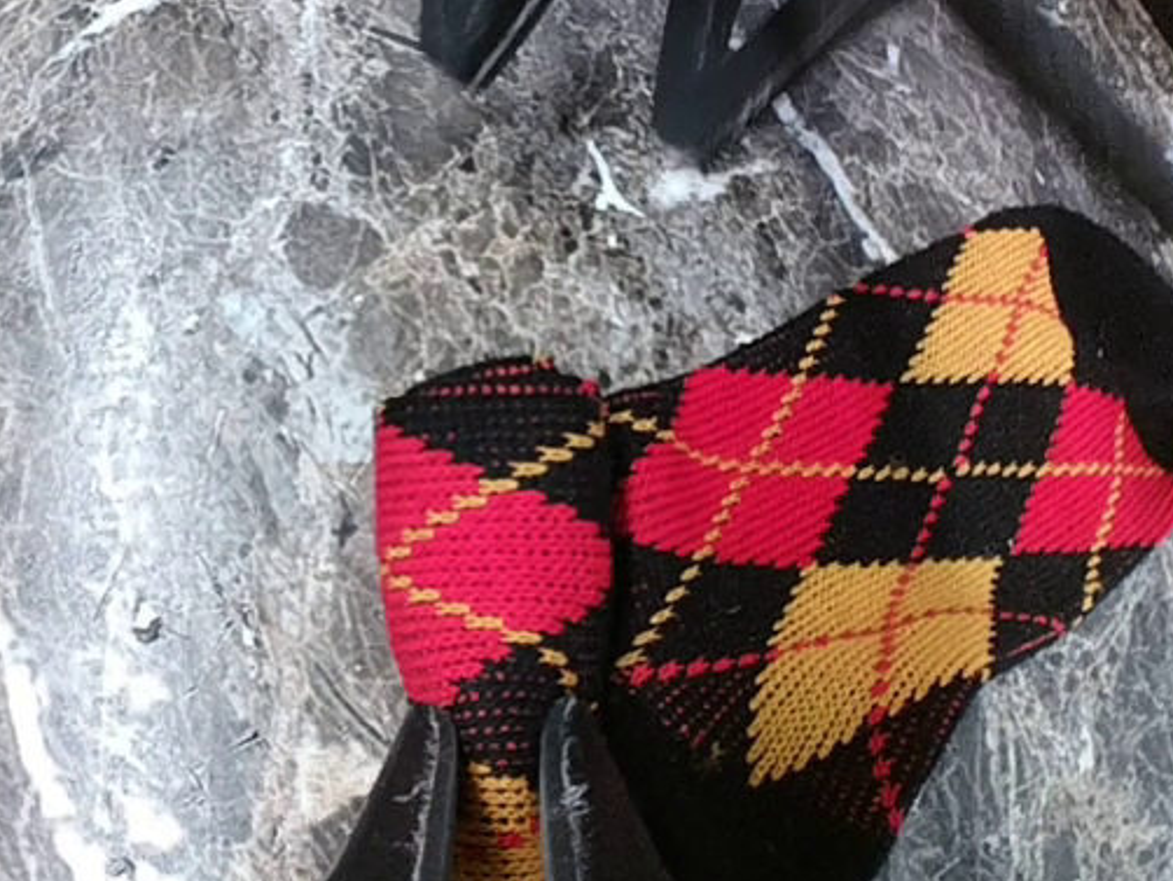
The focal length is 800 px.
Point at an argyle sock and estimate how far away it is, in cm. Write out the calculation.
Location: (494, 459)
Opposite edges: (389, 626), (608, 626)
Apparent size = 608 - 389 = 219 px
True size: about 2.7 cm
Depth = focal length * true size / apparent size = 800 * 2.7 / 219 = 9.9 cm
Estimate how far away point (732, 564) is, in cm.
11.0
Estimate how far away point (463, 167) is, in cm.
14.2
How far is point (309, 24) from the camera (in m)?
0.153
